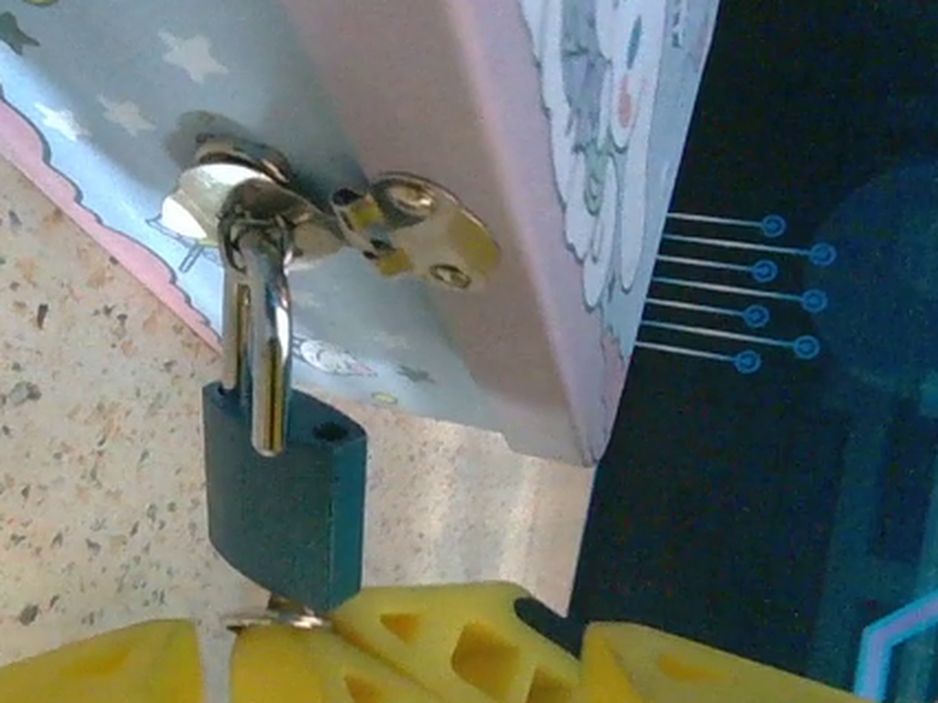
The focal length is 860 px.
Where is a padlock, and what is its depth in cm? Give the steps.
Position in the image: (286, 458)
Edges: (205, 414), (341, 414)
Apparent size = 341 − 205 = 136 px
Physical size ≈ 1.7 cm
Distance = focal length × physical size ÷ apparent size = 860 × 1.7 ÷ 136 = 10.8 cm
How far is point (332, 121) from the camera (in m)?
0.077
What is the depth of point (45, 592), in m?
0.139
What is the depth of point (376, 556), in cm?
26.8
